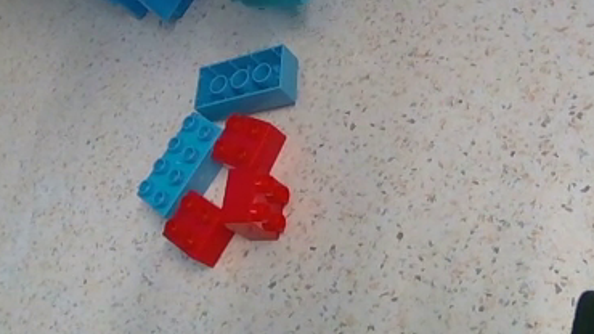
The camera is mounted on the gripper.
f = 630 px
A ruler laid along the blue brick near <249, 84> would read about 2.7 inches.
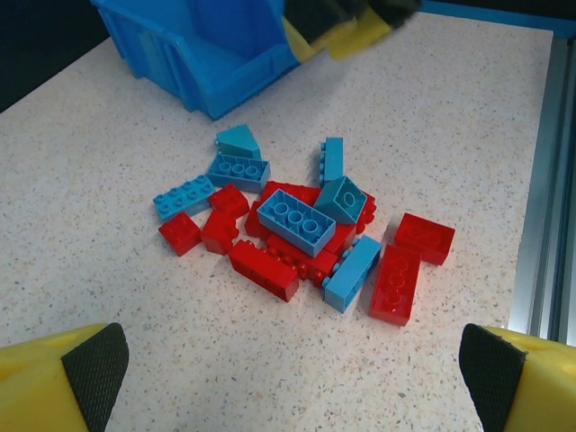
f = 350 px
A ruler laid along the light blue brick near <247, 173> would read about 2.7 inches.
